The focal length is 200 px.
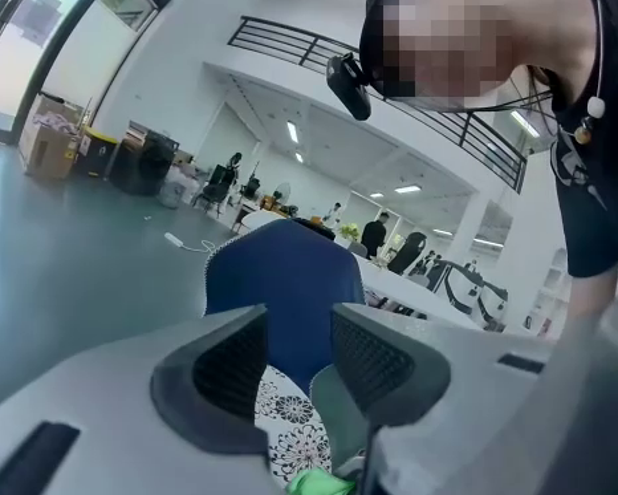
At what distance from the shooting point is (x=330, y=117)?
3.165 meters

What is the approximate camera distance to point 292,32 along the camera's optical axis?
2228 millimetres

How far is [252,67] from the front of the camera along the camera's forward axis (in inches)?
89.12

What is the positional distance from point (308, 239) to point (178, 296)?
1042 millimetres

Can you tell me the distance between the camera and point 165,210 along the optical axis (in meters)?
2.121

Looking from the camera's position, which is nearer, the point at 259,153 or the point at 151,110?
the point at 151,110

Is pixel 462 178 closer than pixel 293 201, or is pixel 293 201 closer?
pixel 462 178

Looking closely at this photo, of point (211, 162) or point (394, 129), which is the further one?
point (211, 162)

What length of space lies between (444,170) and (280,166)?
18.187 feet

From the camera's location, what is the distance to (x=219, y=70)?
2.553 meters

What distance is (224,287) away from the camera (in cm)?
48.6

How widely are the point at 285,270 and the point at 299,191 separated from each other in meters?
6.858

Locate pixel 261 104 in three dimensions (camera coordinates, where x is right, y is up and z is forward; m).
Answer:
(-1.072, 3.291, 3.778)

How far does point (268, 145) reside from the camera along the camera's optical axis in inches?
260.49

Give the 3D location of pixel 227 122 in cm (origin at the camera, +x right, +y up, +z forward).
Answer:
(-202.8, 305.2, 407.6)

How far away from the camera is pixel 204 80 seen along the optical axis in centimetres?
253.5

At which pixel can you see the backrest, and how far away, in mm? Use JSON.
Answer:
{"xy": [285, 291], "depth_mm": 512}

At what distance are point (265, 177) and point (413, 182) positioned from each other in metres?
4.949
